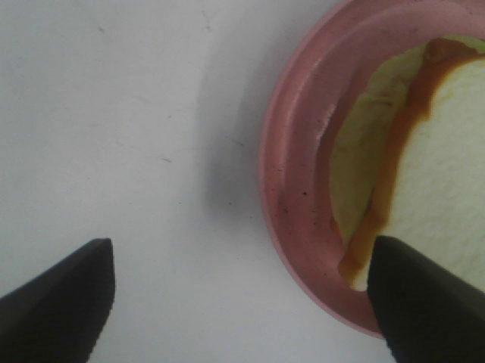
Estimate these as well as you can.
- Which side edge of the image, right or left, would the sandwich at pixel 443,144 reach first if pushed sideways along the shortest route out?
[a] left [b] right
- b
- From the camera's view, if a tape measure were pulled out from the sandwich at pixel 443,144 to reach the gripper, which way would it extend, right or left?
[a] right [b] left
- b
